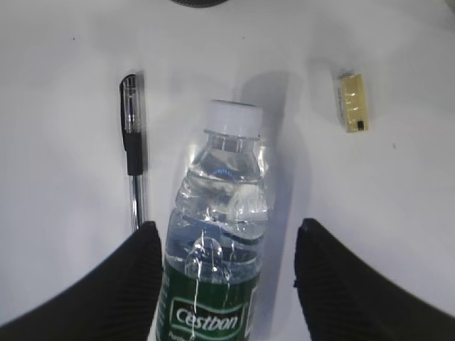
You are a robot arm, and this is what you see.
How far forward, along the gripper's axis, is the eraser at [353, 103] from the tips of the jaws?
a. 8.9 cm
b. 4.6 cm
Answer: a.
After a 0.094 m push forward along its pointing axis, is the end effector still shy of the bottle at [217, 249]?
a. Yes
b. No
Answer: b.
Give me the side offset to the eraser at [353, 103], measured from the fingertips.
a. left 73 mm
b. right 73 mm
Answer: b.
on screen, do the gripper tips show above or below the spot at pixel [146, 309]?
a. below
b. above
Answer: b.
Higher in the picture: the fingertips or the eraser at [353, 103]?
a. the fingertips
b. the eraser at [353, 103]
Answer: b.
